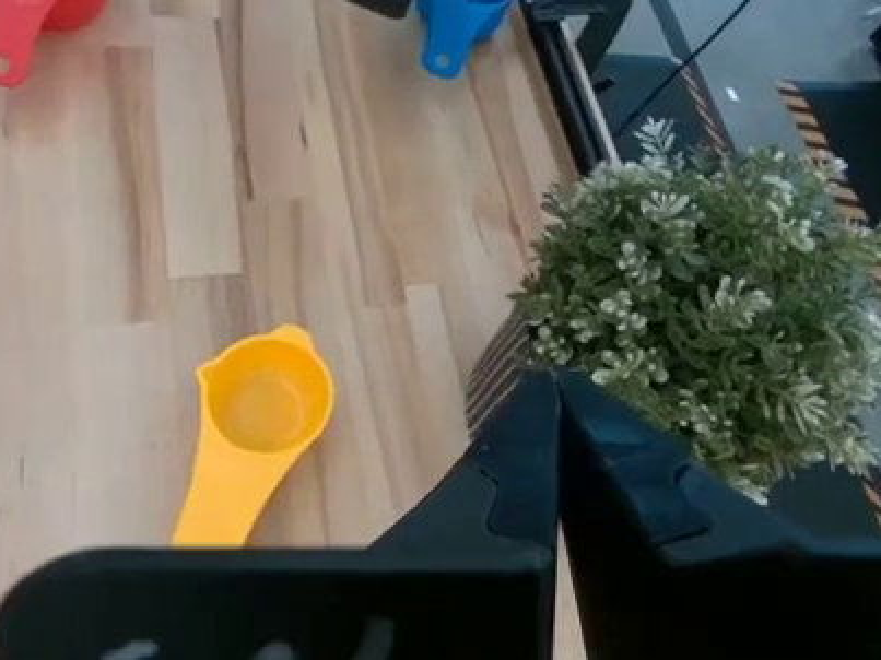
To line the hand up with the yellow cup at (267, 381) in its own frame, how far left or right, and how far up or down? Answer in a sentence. To line the gripper up with the yellow cup at (267, 381) in its own frame, it should move 14 cm to the left and 14 cm down.
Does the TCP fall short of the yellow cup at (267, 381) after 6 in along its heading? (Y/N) Y
